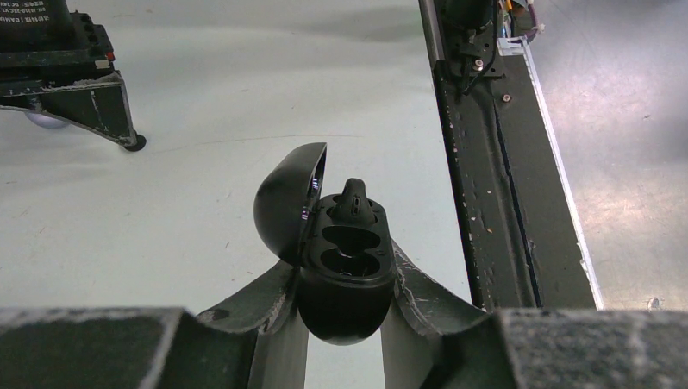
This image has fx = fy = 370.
From where the picture was taken, the spot at pixel 472,123 is about 17.3 inches away.
The photo places the spot at pixel 79,259 at a depth of 14.2 inches.
Along the camera's viewing axis, the spot at pixel 151,290 is 14.0 inches out.
distance from the spot at pixel 79,259 to the spot at pixel 675,226 is roughly 24.8 inches
Looking through the camera, the spot at pixel 675,226 is about 15.9 inches away.
The spot at pixel 359,166 has a depth from the camera of 16.3 inches.
Depth comparison of the spot at pixel 594,26 and the spot at pixel 452,213: the farther is the spot at pixel 594,26.
A straight line from the spot at pixel 452,213 to the spot at pixel 594,26 would be 14.5 inches long.
